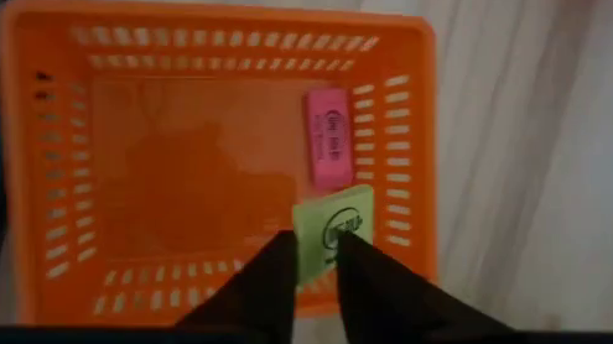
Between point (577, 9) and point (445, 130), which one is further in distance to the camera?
point (577, 9)

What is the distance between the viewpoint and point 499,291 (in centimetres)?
24.2

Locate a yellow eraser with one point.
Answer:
(332, 234)

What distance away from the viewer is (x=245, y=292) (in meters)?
0.068

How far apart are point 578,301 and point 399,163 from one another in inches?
7.13

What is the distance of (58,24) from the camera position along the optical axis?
0.127 meters

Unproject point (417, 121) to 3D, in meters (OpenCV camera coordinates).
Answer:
(0.044, -0.020, 0.162)

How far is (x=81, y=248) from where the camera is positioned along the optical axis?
15.9 cm

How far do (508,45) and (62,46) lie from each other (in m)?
0.228

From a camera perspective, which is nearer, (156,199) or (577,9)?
(156,199)

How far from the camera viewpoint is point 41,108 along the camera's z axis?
13.7 cm

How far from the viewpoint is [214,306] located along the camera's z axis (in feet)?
0.209

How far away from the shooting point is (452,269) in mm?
233

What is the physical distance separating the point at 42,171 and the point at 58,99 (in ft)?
0.100

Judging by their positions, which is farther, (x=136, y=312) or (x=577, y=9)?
(x=577, y=9)

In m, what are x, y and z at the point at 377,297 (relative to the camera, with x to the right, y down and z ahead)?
(0.013, 0.022, 0.072)

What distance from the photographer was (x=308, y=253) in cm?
10.5

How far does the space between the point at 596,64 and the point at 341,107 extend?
0.575 feet
